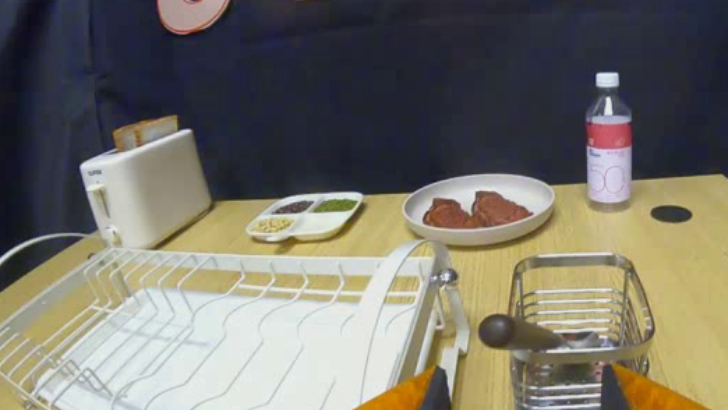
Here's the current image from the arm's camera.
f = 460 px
* **distance between the point at (678, 193) and the point at (267, 81) (centimeters):** 72
* **Distance (the point at (559, 221), the point at (486, 87)) (centimeters):** 29
* **depth reading for the point at (695, 331) (centimeters):** 26
